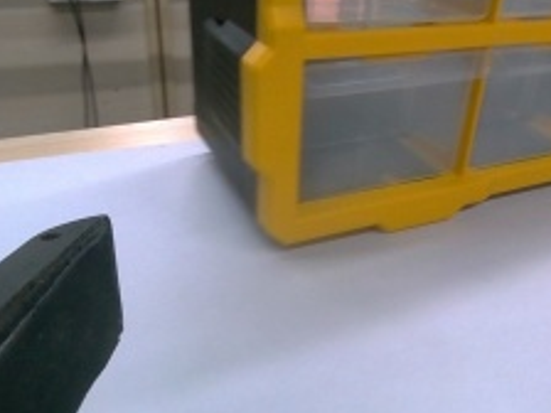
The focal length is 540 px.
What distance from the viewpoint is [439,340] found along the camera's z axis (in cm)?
24.6

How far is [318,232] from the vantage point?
0.302 metres

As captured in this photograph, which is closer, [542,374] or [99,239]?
[99,239]

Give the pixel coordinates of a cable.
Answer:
(84, 52)

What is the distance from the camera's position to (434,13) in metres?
0.276

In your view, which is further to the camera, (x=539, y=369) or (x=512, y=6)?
(x=512, y=6)

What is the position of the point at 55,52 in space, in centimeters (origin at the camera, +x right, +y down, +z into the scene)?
(-53.6, -37.6, 133.2)

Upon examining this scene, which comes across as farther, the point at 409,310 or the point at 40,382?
the point at 409,310

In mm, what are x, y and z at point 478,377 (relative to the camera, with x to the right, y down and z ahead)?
(88, 74, 227)

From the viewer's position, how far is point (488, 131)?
338 millimetres

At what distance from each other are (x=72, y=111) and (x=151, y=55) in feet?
0.824

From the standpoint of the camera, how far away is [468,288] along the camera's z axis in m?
0.278

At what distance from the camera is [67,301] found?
8.0 centimetres

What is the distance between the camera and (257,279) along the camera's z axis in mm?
282

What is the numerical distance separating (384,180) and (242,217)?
0.297 ft

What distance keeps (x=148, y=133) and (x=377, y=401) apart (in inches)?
13.86

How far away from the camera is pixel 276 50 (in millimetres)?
240

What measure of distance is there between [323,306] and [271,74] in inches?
4.49
